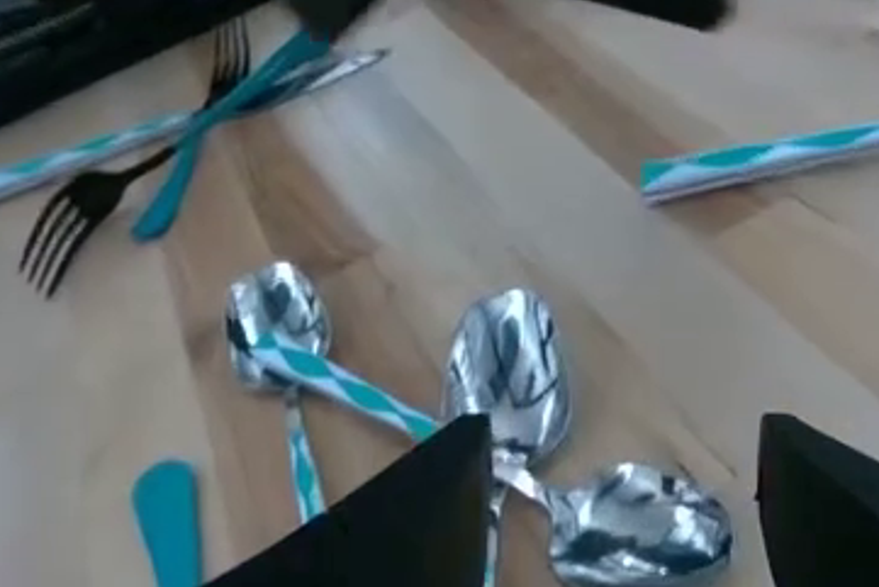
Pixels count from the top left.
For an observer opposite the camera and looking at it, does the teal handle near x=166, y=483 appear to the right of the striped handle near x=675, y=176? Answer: Yes
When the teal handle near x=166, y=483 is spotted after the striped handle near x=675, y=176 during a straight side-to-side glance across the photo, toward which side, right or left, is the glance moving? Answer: Left
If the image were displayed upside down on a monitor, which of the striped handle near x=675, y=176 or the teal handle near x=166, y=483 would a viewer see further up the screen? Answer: The teal handle
